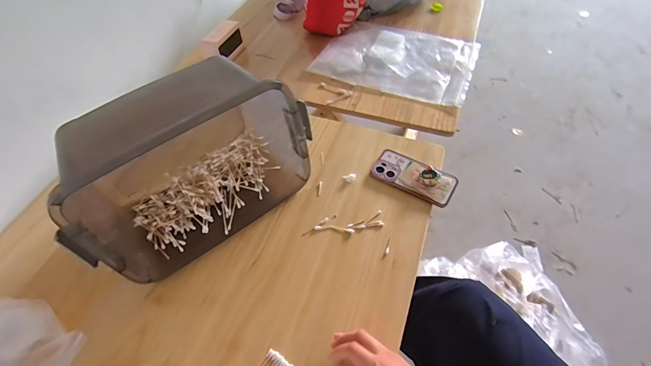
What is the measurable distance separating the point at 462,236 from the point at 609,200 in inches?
24.43

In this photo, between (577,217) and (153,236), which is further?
(577,217)

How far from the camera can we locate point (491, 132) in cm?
151.9

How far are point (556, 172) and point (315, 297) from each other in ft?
4.264

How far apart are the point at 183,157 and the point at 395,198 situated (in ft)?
1.531

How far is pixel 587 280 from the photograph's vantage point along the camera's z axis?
43.56 inches

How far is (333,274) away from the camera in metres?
0.581

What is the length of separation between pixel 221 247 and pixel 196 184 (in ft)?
0.452

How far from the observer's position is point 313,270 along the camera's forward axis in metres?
0.582

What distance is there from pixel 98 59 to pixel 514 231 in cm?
138.4

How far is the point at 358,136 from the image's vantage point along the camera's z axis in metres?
0.773

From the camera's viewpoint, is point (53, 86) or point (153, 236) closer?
point (153, 236)

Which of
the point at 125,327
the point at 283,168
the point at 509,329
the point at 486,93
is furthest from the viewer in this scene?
the point at 486,93

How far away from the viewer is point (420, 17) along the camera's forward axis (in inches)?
42.70

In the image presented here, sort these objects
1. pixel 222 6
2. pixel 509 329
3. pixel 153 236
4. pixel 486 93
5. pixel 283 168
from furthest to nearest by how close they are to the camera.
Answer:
pixel 486 93 > pixel 222 6 > pixel 283 168 > pixel 153 236 > pixel 509 329

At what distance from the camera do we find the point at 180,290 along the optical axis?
0.581 metres

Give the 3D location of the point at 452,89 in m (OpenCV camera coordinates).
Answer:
(0.318, -0.234, 0.848)

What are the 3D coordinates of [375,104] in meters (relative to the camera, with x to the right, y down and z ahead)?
(0.123, -0.194, 0.834)

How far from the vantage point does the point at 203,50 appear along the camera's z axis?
927 mm

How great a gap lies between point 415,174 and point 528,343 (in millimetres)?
336

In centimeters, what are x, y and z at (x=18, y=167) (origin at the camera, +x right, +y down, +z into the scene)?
(-67.1, -3.4, 74.0)

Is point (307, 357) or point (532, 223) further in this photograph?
point (532, 223)

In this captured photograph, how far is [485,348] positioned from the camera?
470 mm
